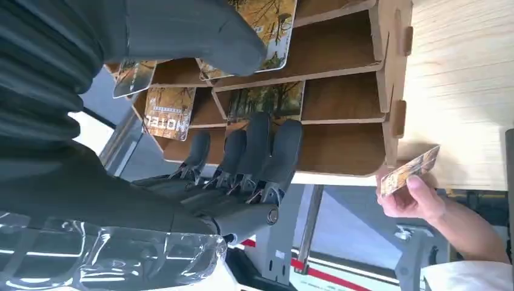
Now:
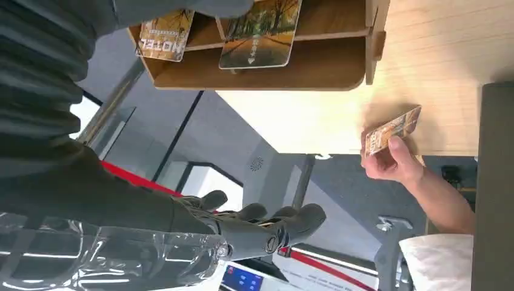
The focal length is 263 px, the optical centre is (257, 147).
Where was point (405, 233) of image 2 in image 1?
[426, 241]
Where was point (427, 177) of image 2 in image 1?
[451, 211]
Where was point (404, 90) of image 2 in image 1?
[421, 132]
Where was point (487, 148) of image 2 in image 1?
out of view
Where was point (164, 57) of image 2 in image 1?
[169, 135]
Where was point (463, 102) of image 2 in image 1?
[485, 143]
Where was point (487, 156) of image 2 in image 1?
out of view
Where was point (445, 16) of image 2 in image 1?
[461, 69]
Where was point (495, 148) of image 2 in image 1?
out of view
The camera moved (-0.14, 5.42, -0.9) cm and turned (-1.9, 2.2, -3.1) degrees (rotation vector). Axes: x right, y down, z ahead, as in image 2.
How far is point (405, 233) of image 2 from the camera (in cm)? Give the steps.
Same point in image 1: (426, 241)
Lens distortion: small
Corrected for the turn = (426, 241) rotated by (1.9, -2.2, 3.1) degrees = (405, 238)
Parallax in y = 238 − 233 = 5 px, too small to triangulate
Depth ≈ 329.3 cm
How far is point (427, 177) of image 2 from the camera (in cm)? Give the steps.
Same point in image 1: (451, 211)
Lens distortion: small
Corrected for the turn = (451, 211) rotated by (1.9, -2.2, 3.1) degrees = (431, 210)
Parallax in y = 210 − 177 = 33 px
Pixels from centre = 210 − 147 = 63 px
Depth = (focal length × move down − pixels from centre × move ahead) ÷ parallax = (263 × 5.42 − 63 × (-0.9)) ÷ 33 = (1425.46 − (-56.7)) ÷ 33 = 1482.16 ÷ 33 = 44.9 cm
